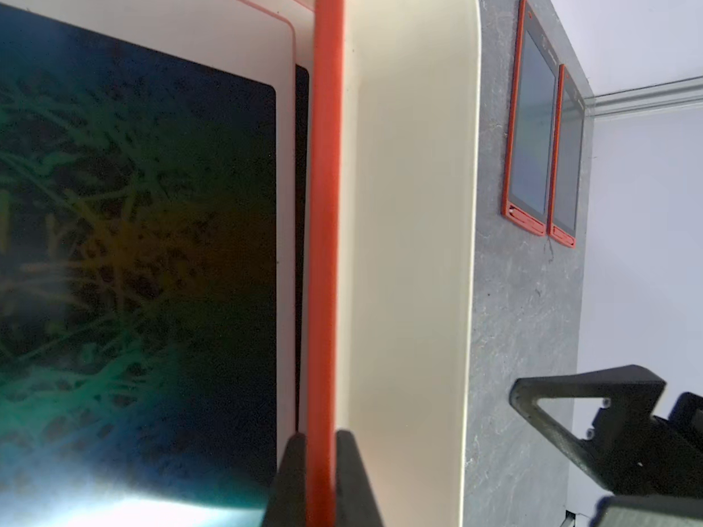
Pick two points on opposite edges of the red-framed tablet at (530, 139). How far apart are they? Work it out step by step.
True size ≈ 22.9 cm
Endpoints: (523, 228), (540, 25)
Apparent size = √((540 - 523)² + (228 - 25)²) = 204 px
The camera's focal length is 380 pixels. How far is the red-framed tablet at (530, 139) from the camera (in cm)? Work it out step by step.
Depth = focal length · true size / apparent size = 380 · 22.9 / 204 = 42.7 cm
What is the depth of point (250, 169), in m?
0.16
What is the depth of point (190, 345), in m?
0.14
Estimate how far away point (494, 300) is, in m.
0.39
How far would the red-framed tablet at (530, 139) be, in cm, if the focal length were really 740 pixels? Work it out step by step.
Depth = focal length · true size / apparent size = 740 · 22.9 / 204 = 83.1 cm
